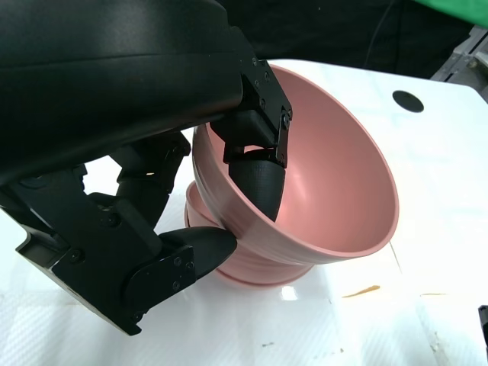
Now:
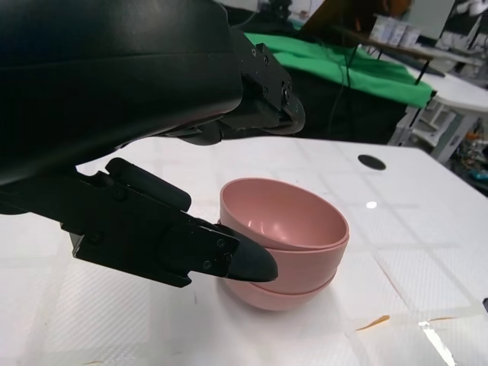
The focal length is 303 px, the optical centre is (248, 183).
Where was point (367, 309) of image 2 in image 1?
[359, 277]
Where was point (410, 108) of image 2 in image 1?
[476, 30]
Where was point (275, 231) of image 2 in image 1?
hidden
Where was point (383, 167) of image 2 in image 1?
[420, 108]
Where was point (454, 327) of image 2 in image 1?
[446, 304]
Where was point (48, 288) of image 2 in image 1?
hidden
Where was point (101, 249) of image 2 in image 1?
on the gripper
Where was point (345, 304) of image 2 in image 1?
[336, 269]
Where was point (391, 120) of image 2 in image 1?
[448, 43]
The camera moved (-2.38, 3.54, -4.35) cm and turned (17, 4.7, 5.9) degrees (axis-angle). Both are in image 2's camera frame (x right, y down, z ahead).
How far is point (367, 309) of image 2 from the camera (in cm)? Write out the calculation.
Same point in image 1: (359, 277)
Lens distortion: small
Without the rotation = (359, 277) rotated by (-17, -4.7, -5.9) degrees = (360, 371)
Shift in y = 371 − 309 = 62 px
Pixels from centre = 371 − 183 = 188 px
Depth = (focal length × move down − pixels from centre × move ahead) / shift = (303 × 3.54 − 188 × (-4.35)) / 62 = (1072.62 − (-817.8)) / 62 = 1890.42 / 62 = 30.5 cm
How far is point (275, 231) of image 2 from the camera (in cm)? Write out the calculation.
Same point in image 1: hidden, so can't triangulate
Depth ≈ 31.3 cm
